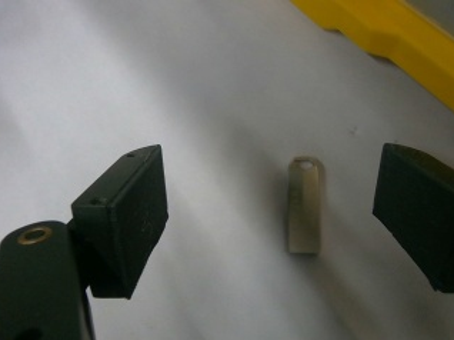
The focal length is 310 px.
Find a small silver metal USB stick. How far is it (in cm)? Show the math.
Position in the image: (304, 207)
Opposite edges: (302, 253), (306, 157)
Size in the image = √((306 − 302)² + (253 − 157)²) = 96 px
Physical size ≈ 3.9 cm
Depth = focal length × physical size ÷ size in the image = 310 × 3.9 ÷ 96 = 12.6 cm
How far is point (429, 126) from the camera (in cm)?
12.7
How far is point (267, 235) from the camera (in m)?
0.126
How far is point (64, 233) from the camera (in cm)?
6.8
